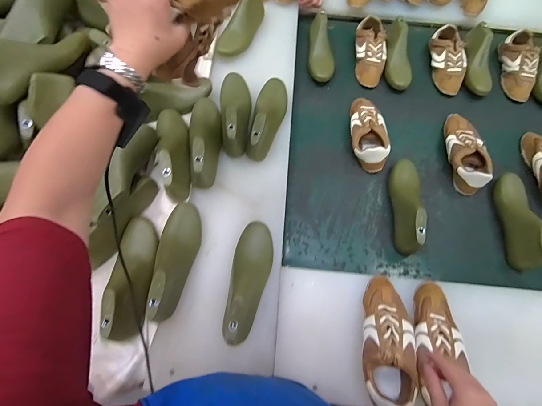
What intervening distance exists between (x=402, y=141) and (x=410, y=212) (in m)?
0.262

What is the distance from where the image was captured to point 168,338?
0.541m

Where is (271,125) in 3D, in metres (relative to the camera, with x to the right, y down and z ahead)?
(0.002, -0.190, 0.674)

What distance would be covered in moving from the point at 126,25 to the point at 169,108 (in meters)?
0.392

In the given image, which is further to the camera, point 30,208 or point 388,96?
point 388,96

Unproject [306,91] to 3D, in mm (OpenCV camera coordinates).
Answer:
(104, -330, 810)

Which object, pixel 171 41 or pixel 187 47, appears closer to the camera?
pixel 171 41

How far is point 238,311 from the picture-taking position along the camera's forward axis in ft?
1.600

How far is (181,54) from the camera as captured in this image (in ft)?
1.397

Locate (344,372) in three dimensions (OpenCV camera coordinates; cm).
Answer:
(14.2, 32.7, 52.9)

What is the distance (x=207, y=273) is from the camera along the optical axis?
0.590 meters

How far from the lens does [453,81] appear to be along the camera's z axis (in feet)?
2.704

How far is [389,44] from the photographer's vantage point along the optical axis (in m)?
0.838

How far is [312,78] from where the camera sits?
2.697 feet

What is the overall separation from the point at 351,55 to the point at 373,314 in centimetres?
77.8

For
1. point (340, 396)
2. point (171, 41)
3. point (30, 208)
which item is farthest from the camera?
point (340, 396)

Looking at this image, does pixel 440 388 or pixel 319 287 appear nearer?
pixel 440 388

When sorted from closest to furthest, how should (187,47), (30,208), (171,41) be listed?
(30,208) < (171,41) < (187,47)

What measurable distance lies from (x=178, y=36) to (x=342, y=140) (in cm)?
50.2

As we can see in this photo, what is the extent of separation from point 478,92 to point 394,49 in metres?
0.294

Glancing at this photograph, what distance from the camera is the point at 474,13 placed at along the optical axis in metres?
0.893

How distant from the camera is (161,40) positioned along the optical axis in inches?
13.21

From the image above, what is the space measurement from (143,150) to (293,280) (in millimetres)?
441
